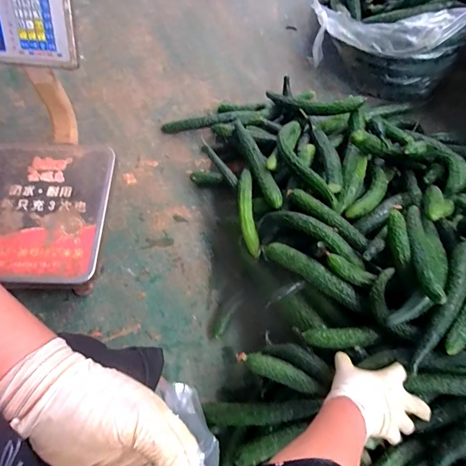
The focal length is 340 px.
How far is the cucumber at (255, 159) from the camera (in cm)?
77.4
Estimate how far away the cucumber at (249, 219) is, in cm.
74.0
